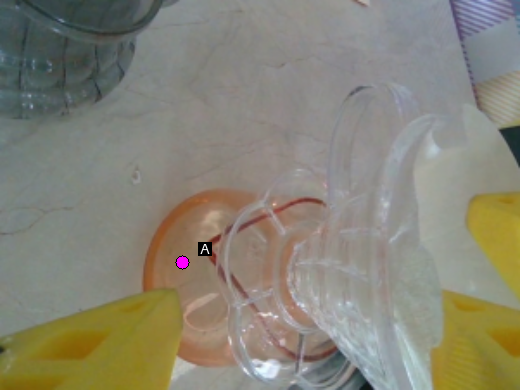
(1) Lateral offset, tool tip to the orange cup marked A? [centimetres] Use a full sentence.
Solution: The lateral shift required before the jaws line up with the orange cup marked A is 6.7cm to the left.
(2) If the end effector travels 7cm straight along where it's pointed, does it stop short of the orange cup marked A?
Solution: Yes.
